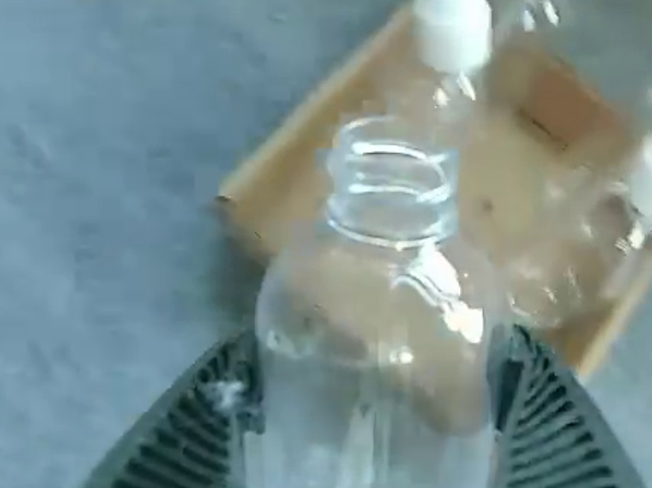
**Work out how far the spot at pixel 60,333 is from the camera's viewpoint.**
Approx. 28.1 centimeters.

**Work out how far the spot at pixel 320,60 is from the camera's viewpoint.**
Approx. 33.4 centimeters.

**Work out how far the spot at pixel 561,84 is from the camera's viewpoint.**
Approx. 30.5 centimeters.

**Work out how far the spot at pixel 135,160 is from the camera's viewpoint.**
Approx. 30.8 centimeters.

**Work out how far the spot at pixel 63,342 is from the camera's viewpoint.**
Approx. 28.0 centimeters.

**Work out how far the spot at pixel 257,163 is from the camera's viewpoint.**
Approx. 26.6 centimeters.

